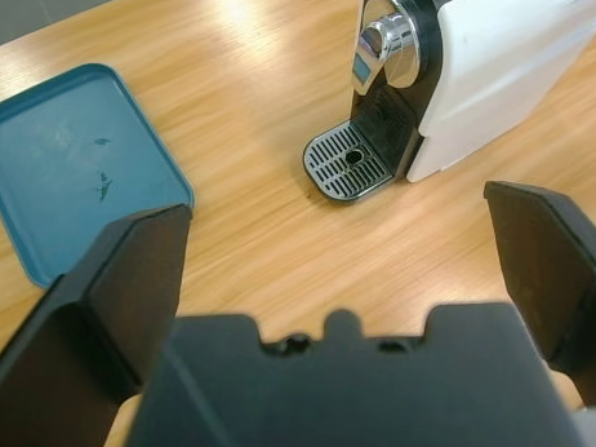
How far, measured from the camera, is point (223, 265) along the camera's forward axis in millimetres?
395

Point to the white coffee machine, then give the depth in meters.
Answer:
[519, 39], 0.262 meters

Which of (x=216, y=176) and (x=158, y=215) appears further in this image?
(x=216, y=176)

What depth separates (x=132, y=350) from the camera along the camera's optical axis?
8.7 centimetres

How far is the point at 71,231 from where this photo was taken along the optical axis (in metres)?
0.409

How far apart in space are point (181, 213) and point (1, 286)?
37.7 centimetres

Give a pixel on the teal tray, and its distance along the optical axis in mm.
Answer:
[66,175], 432 mm

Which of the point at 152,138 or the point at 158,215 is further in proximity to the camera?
the point at 152,138

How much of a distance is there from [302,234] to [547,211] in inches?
12.76

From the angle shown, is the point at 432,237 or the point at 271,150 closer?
the point at 432,237

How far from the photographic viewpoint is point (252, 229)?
40.8 cm

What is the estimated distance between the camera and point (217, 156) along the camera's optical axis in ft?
1.440

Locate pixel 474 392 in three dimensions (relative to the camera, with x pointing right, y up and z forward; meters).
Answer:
(0.022, -0.021, 0.045)

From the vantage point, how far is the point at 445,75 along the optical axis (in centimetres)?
25.9

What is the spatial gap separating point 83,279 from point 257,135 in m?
0.384

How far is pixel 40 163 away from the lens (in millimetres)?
437

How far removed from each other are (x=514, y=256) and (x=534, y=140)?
16.69 inches

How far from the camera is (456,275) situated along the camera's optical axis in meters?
0.384

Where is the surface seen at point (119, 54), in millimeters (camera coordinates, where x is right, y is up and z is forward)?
(-216, 205, 492)
